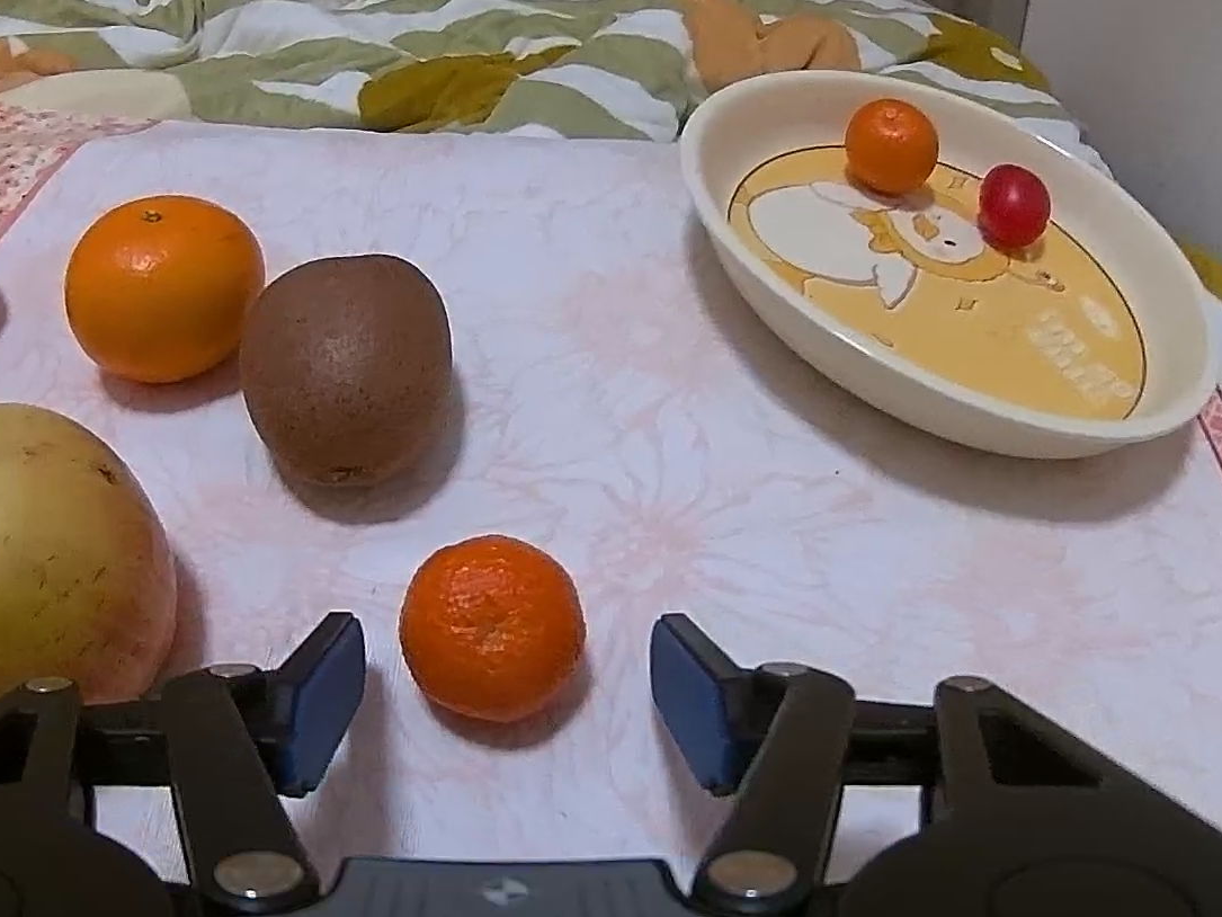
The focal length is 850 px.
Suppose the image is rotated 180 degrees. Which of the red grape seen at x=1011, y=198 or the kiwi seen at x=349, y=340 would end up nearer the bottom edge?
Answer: the red grape
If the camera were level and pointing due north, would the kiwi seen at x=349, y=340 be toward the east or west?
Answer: west
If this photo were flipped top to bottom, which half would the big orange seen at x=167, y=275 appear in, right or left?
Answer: left
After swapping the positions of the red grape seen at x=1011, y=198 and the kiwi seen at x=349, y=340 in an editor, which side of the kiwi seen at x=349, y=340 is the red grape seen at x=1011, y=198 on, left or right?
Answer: left
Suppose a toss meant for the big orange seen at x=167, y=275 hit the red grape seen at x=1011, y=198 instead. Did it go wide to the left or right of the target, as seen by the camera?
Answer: right
